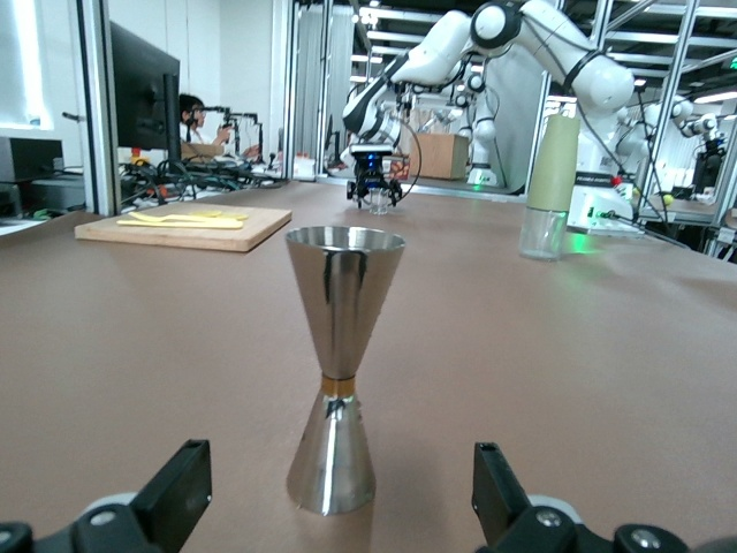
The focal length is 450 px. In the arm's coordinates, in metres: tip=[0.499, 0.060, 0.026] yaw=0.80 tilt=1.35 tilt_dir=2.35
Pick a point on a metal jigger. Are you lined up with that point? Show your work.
Metal jigger: at (343, 265)
Spot straight below the gripper: (339, 535)
Gap right in the picture ≈ -0.005 m
Gap up in the picture ≈ 0.014 m
Picture right, in the arm's axes = (cos(yaw), sin(yaw)) = (cos(0.80), sin(0.80)) = (0.697, 0.717)
Picture up, in the arm's axes = (-sin(yaw), cos(yaw)) = (-0.717, 0.697)
Move = gap right * picture right + gap up * picture up = -0.005 * (0.697, 0.717) + 0.014 * (-0.717, 0.697) = (-0.014, 0.006) m
Goal = tip + move = (0.499, 0.060) + (-0.014, 0.006) = (0.485, 0.066) m
Length of the move = sqrt((-0.014)^2 + 0.006^2) = 0.015 m
Lined up (within 0.02 m)? 0.015 < 0.02, so yes
